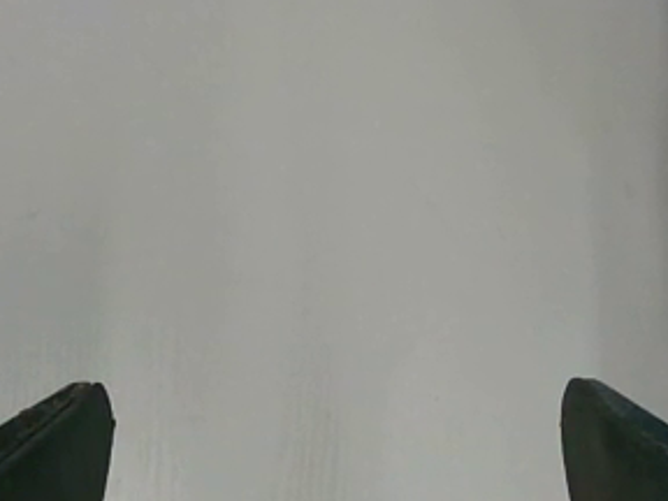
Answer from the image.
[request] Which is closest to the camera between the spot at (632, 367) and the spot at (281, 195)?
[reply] the spot at (281, 195)
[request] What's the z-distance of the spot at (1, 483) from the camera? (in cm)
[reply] 10.1 centimetres
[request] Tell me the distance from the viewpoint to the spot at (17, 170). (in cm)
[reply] 29.8 centimetres
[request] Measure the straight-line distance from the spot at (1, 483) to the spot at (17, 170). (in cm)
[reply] 21.5 centimetres
